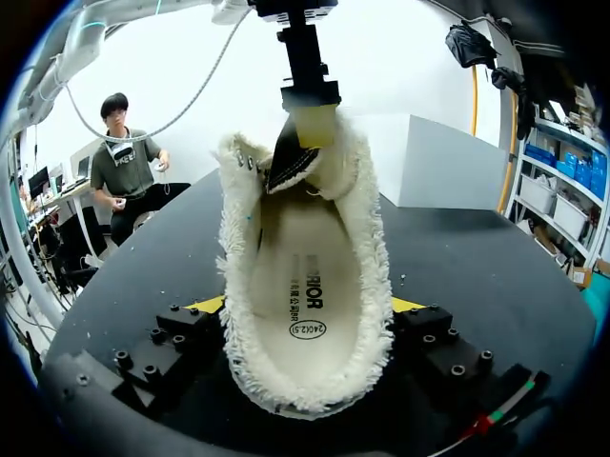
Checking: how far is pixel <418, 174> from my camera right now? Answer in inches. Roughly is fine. approx. 10 inches
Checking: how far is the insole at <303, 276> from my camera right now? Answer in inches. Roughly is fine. approx. 4 inches
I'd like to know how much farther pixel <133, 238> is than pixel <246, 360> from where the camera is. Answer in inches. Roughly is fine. approx. 5 inches
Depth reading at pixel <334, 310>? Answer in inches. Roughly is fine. approx. 4 inches
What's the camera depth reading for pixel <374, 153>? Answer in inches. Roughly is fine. approx. 14 inches
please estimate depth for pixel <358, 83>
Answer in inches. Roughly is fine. approx. 45 inches
